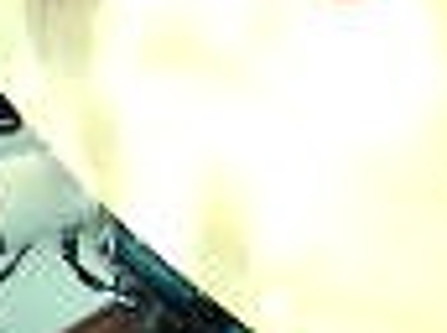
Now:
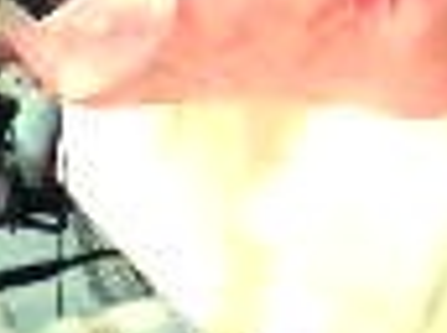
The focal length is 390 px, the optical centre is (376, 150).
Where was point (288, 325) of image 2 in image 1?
[154, 142]
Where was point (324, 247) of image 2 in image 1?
[183, 0]
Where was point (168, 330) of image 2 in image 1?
[53, 185]
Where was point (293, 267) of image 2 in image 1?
[151, 48]
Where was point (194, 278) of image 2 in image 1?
[67, 107]
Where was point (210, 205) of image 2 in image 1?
out of view
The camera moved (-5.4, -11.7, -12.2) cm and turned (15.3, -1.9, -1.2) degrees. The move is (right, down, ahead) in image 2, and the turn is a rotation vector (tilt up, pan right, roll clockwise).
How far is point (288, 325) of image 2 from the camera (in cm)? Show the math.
In image 1: (154, 142)
Lens distortion: too large to triangulate
Depth ≈ 36.2 cm
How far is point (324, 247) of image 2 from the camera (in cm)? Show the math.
In image 1: (183, 0)
Lens distortion: too large to triangulate
Depth ≈ 34.1 cm
